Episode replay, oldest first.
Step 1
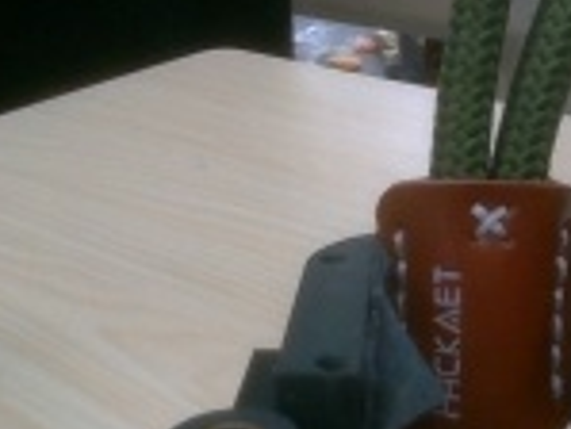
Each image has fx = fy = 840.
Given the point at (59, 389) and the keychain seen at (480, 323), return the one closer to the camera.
The keychain seen at (480, 323) is closer.

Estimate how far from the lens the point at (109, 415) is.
Its depth is about 32 cm.

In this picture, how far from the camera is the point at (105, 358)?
35 cm, roughly.

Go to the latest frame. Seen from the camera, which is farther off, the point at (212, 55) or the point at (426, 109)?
I'd go with the point at (212, 55).

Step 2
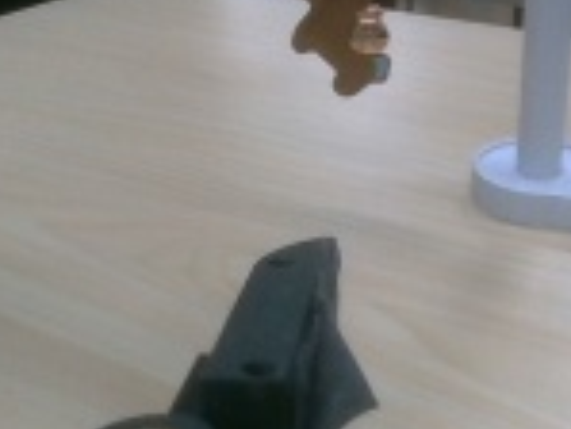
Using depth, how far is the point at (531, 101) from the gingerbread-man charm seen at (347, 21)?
It comes to 9 cm.

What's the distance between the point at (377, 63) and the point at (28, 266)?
It comes to 16 cm.

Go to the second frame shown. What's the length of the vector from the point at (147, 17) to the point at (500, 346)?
I'd say 45 cm.

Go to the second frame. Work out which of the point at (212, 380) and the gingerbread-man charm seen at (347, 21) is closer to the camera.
Closer: the point at (212, 380)

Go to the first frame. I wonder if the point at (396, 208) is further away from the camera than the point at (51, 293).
Nope

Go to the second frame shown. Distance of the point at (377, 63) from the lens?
The point at (377, 63) sits about 32 cm away.

